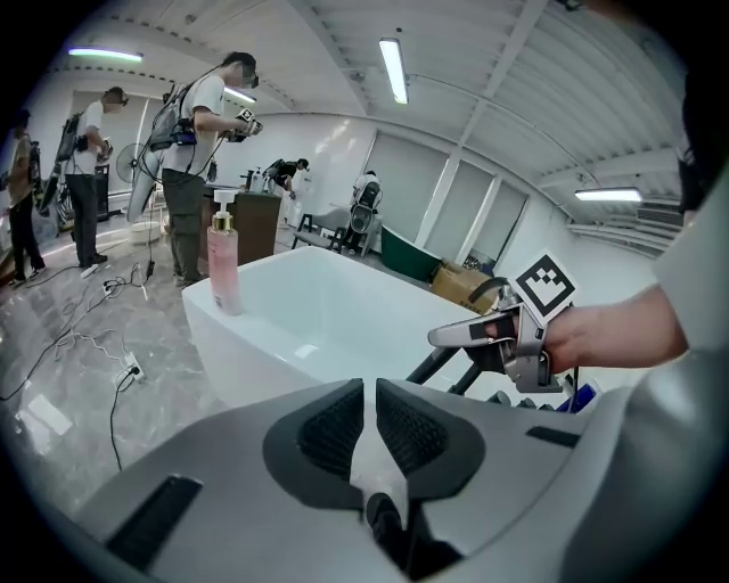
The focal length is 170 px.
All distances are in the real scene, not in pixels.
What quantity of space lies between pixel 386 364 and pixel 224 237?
39.67 inches

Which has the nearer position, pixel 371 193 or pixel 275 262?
pixel 275 262

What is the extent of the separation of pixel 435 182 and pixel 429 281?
6.811 ft

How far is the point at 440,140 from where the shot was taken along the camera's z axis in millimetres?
2599

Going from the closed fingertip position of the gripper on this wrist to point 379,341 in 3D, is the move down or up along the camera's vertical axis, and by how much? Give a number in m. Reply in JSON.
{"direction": "down", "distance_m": 0.222}

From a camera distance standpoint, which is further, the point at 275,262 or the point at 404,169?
the point at 404,169

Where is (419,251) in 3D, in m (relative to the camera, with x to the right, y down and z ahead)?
(0.883, -0.757, 2.872)

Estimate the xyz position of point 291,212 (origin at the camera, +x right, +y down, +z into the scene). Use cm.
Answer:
(-177.6, -187.8, 350.4)

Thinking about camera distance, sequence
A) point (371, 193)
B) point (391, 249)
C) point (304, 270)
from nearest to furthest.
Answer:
point (304, 270)
point (371, 193)
point (391, 249)

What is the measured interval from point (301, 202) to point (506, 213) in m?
4.52

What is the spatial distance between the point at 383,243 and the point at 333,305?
2404 millimetres

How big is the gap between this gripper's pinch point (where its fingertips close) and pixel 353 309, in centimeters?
86.5

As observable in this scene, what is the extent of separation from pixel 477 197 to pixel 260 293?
4.12 m

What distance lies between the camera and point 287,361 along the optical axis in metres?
0.30

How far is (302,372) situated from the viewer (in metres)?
0.29

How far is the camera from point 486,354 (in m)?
0.21

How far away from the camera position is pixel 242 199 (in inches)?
36.50

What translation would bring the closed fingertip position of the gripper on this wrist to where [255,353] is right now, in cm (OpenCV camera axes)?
(-23.9, 6.8, 19.4)

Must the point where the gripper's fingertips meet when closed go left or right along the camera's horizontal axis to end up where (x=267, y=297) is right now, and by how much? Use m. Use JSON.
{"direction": "left", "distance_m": 0.407}

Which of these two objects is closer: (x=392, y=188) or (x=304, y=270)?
(x=304, y=270)

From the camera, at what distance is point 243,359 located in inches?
12.57

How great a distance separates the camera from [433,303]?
35.06 inches

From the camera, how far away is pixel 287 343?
0.33 metres

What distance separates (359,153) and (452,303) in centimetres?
370.1

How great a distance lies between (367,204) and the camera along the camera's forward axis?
2.56 metres

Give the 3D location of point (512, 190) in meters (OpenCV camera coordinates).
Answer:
(3.034, -2.209, 2.682)

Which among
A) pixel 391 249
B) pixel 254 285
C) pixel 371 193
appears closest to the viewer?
pixel 254 285
